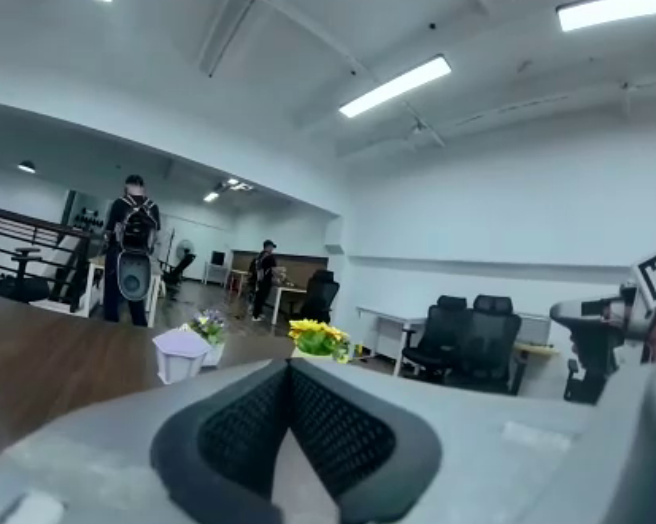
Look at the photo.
<question>camera to pixel x=92, y=53 distance pls
Measure in m. Leave out the unit.</question>
<answer>1.25</answer>
<question>What is the direct line distance between pixel x=239, y=285 and pixel x=291, y=51? Measure in m. Leave out the unit.</question>
<answer>4.46</answer>
<question>What's the distance to pixel x=293, y=119 from the camera position? Measure in m. Leave out the unit.</question>
<answer>3.19</answer>
<question>Tell me the distance between the camera and pixel x=135, y=137. Measure in m. Leave out the unit.</question>
<answer>1.85</answer>
<question>Which of pixel x=458, y=59 and pixel x=69, y=361 is at the greater distance from the camera?</question>
<answer>pixel x=458, y=59</answer>
<question>So how far away from us is pixel x=291, y=51 in this picture? Measure in m. Leave out the unit.</question>
<answer>2.03</answer>
<question>What's the distance from my viewpoint to pixel x=239, y=285? Measure in m. Leave out the unit.</question>
<answer>5.04</answer>
<question>Find the distance between pixel x=92, y=53 and pixel x=458, y=59. Measure in m. Leave out the unit.</question>
<answer>4.00</answer>
